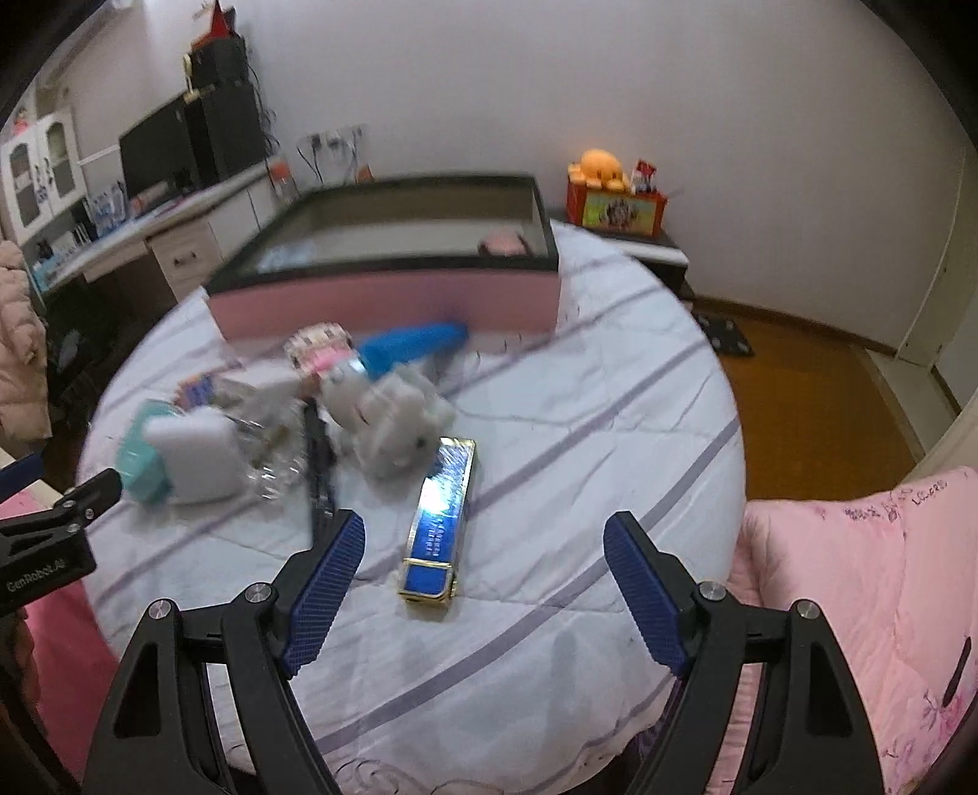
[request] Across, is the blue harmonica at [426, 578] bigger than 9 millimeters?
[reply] Yes
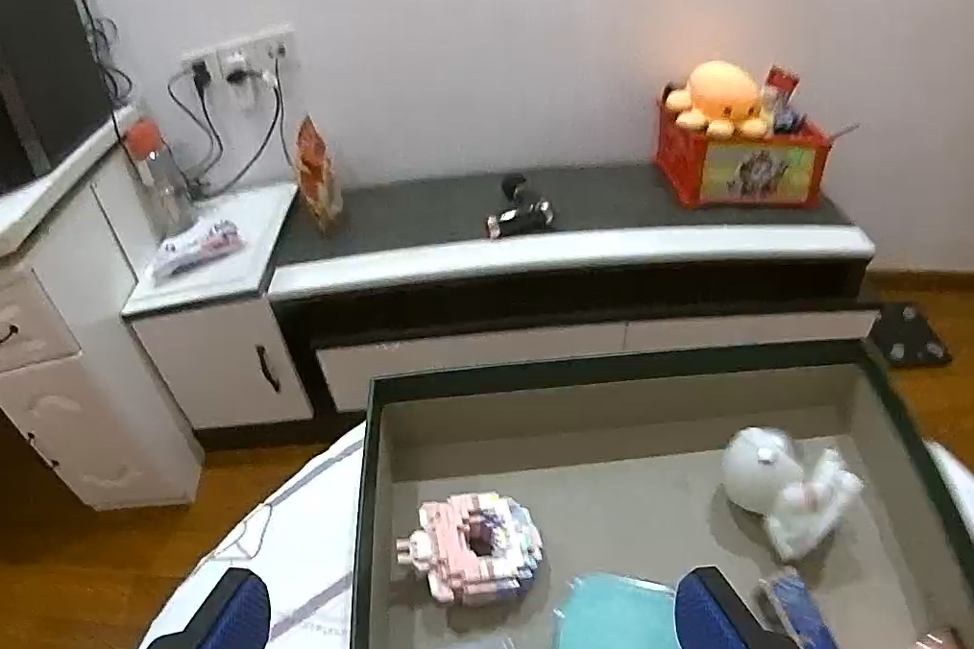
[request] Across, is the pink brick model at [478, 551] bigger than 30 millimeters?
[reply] Yes
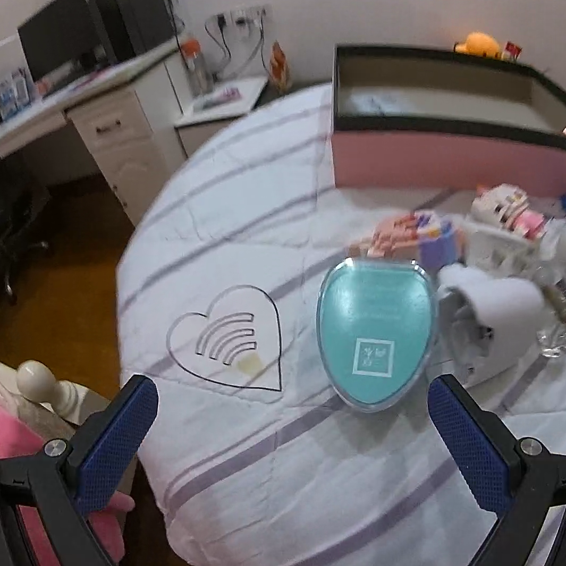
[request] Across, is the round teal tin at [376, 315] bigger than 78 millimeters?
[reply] No
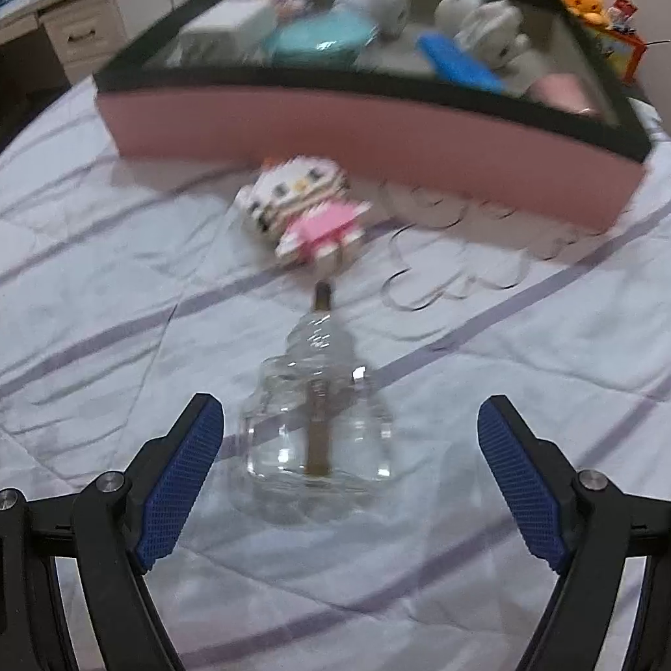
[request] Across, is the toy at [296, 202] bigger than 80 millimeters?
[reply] No
